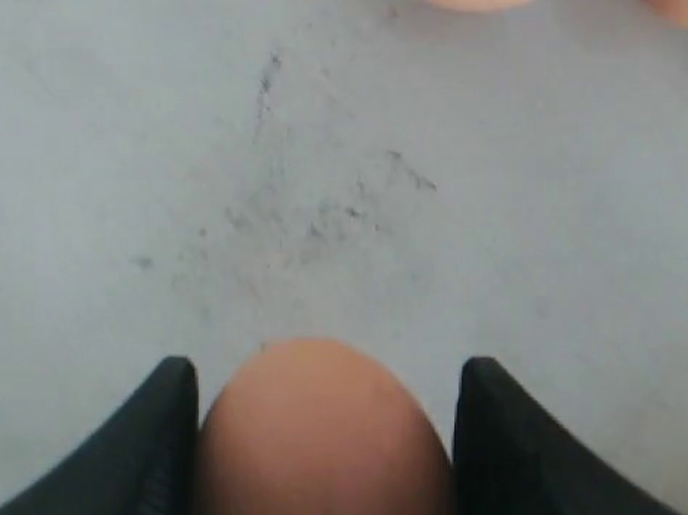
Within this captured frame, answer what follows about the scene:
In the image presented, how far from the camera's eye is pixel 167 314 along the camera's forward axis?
0.648 ft

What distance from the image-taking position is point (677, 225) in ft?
0.687

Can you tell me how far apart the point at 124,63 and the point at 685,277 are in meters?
0.170

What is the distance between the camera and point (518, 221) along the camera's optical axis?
0.670 ft

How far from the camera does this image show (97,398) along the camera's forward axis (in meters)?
0.198

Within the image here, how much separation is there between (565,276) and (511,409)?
11.7cm

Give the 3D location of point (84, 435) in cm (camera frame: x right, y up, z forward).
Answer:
(-7.1, -4.9, 19.9)

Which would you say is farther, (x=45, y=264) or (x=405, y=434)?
(x=45, y=264)

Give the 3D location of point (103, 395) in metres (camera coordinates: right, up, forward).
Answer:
(-0.066, -0.038, 0.198)

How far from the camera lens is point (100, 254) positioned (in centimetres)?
19.3

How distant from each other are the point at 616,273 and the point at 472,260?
0.139 ft

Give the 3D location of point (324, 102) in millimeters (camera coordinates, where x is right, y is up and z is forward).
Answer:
(-5, 43, 195)

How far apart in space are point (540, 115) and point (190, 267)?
106 millimetres

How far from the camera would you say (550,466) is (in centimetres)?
8.6

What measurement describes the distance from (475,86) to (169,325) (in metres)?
0.108

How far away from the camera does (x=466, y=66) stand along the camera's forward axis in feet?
0.648

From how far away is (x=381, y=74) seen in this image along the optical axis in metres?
0.195

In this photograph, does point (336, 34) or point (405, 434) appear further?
point (336, 34)

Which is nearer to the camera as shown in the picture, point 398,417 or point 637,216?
point 398,417

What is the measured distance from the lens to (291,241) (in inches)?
7.80

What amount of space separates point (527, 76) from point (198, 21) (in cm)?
9.2
